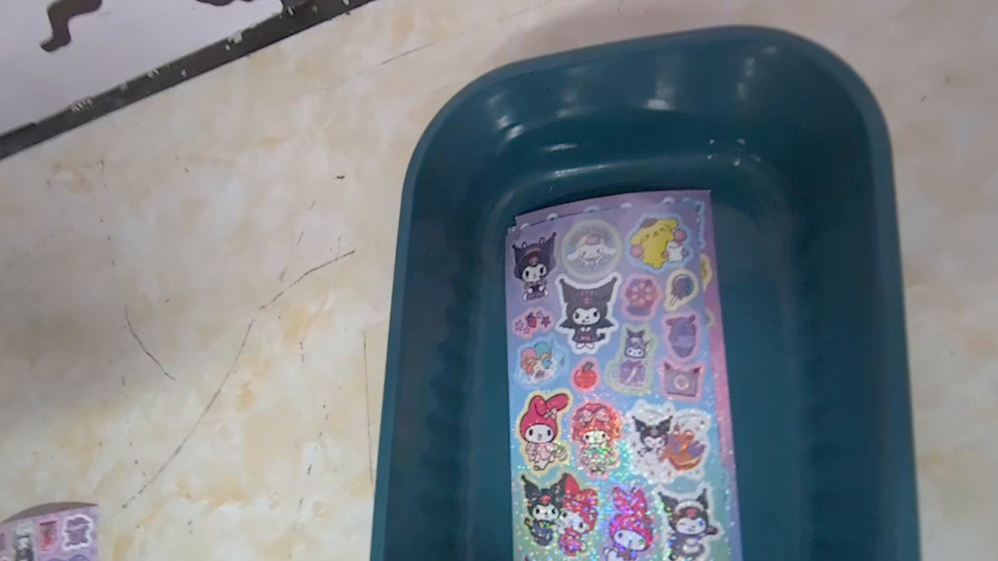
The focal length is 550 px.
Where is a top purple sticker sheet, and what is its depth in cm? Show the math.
Position in the image: (621, 414)
Endpoints: (510, 425), (731, 418)
Apparent size = √((731 − 510)² + (425 − 418)²) = 221 px
Actual size ≈ 9.2 cm
Distance = focal length × actual size / apparent size = 550 × 9.2 / 221 = 22.9 cm
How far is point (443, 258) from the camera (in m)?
0.234
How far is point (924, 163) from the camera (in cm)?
21.8
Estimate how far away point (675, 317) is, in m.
0.232
